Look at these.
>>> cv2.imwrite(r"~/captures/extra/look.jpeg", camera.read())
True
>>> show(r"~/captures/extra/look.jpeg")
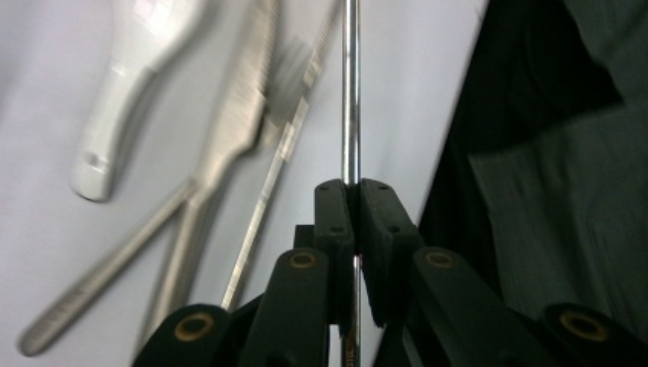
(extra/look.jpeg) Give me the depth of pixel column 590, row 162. about 20.9 cm
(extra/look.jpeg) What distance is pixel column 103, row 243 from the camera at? about 16.1 cm
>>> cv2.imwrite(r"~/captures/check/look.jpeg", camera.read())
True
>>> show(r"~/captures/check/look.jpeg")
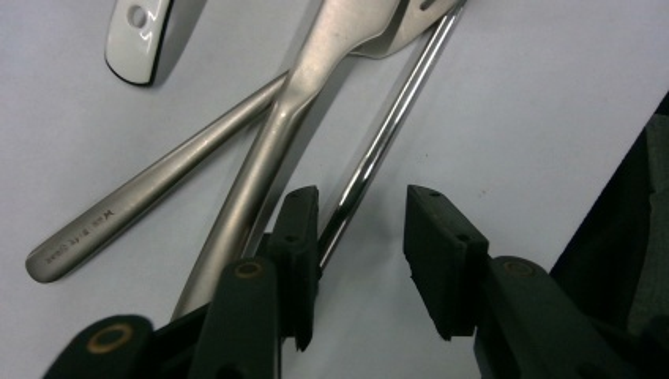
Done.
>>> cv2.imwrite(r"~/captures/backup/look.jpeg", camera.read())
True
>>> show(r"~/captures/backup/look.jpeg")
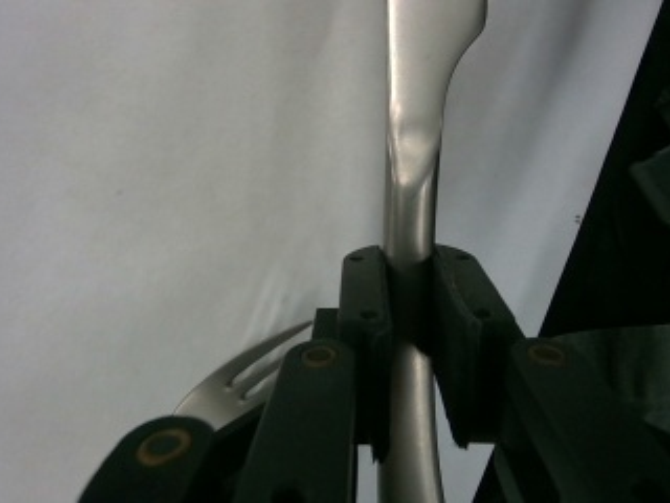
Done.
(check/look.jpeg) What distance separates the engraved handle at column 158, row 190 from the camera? about 11.4 cm
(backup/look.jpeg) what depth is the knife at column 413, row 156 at about 8.9 cm
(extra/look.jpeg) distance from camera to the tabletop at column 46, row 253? about 15.9 cm
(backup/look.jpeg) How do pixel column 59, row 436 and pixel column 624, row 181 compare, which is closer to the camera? pixel column 59, row 436
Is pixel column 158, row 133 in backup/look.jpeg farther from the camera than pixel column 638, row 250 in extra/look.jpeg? no
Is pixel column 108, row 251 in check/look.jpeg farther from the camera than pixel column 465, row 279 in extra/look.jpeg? yes
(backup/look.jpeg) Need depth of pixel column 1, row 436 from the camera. about 13.2 cm
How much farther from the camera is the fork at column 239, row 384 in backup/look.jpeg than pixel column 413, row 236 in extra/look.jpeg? 6.5 cm
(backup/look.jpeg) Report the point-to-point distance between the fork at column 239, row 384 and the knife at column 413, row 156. about 8.9 cm
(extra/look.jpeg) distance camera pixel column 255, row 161 about 16.9 cm
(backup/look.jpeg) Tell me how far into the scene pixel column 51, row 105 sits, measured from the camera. about 13.0 cm
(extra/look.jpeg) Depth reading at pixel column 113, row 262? about 15.9 cm
